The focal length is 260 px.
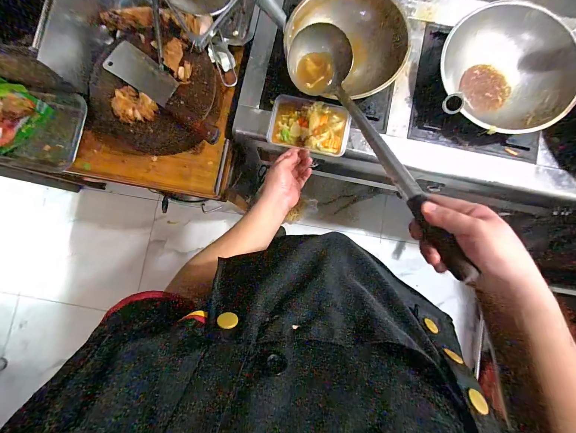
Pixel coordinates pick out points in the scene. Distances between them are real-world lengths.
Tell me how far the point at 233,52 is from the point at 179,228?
91.3 cm

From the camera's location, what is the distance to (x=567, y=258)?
812mm

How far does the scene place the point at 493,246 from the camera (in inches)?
10.21

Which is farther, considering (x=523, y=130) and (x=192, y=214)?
(x=192, y=214)

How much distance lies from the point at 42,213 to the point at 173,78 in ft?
4.758

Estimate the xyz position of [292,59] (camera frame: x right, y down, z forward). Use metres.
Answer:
(0.008, -0.306, 0.500)

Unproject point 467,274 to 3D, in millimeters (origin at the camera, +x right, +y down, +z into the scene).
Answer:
(186, 60, 266)

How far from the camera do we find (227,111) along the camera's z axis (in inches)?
24.33

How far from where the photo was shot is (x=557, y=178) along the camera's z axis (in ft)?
1.912

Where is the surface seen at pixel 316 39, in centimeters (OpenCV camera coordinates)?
(5.5, -33.7, 48.9)

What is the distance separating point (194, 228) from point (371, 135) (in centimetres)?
114.1

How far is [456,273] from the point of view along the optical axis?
275 millimetres

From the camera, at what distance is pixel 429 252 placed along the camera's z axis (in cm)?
29.1

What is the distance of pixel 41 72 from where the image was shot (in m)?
0.604

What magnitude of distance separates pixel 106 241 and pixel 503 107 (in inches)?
65.57

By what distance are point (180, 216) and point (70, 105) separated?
710mm

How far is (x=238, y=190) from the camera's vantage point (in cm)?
64.2

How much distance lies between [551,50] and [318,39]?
19.70 inches

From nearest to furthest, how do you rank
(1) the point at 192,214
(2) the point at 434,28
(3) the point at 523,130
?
(3) the point at 523,130, (2) the point at 434,28, (1) the point at 192,214

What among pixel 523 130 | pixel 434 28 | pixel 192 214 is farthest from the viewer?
pixel 192 214

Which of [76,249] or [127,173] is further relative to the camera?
[76,249]

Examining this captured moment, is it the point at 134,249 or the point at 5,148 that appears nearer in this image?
the point at 5,148

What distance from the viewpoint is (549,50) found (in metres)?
0.537
